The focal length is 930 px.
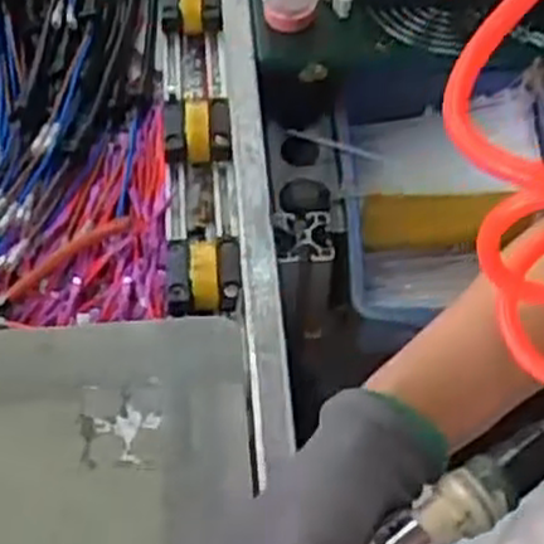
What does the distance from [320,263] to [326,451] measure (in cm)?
23.8

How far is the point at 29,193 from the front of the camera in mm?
687

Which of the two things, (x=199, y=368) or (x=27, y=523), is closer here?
(x=27, y=523)

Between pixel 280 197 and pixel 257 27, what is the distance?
13.9 cm

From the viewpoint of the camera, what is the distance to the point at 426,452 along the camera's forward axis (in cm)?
42.9

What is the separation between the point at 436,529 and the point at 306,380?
392mm

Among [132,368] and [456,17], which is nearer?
[132,368]

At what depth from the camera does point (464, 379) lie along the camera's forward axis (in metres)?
0.44

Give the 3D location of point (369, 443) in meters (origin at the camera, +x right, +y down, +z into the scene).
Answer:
(0.042, 0.073, 0.401)

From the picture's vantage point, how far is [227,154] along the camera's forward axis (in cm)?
70.3

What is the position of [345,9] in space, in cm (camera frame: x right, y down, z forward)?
(5.8, -20.9, 74.0)

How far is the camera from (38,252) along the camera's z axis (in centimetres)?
68.3

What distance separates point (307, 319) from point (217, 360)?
0.14 m

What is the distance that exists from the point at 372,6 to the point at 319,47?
0.179ft

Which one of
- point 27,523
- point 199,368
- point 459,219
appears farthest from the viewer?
point 459,219

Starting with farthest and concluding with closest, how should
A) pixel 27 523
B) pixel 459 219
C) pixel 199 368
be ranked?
pixel 459 219, pixel 199 368, pixel 27 523

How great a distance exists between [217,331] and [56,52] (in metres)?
0.33

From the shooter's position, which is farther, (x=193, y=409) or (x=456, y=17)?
(x=456, y=17)

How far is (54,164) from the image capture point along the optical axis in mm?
701

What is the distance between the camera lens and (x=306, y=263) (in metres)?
0.63

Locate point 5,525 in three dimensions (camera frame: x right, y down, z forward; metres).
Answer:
(-0.148, 0.141, 0.512)

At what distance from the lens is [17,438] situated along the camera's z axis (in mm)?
545

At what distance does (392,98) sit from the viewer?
2.501 feet
